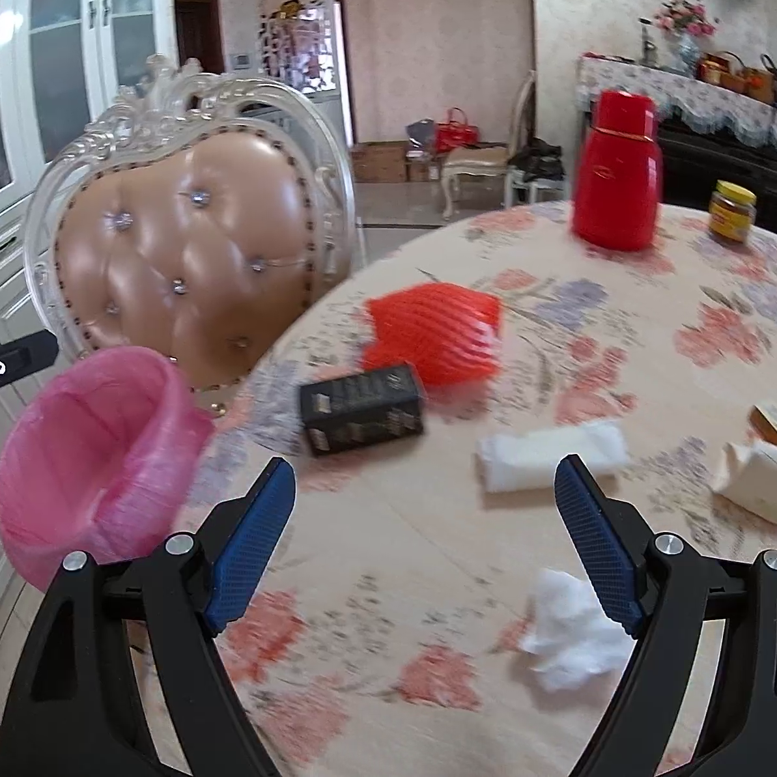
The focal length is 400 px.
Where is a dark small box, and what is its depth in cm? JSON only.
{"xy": [370, 408], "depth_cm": 25.8}
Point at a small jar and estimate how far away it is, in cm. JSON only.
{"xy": [733, 205], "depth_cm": 51.8}
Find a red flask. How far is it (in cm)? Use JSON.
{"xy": [620, 167], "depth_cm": 46.1}
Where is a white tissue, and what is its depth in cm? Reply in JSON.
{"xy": [526, 460], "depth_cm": 23.6}
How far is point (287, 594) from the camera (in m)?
0.194
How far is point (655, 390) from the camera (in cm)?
30.8
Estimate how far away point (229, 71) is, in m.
2.248
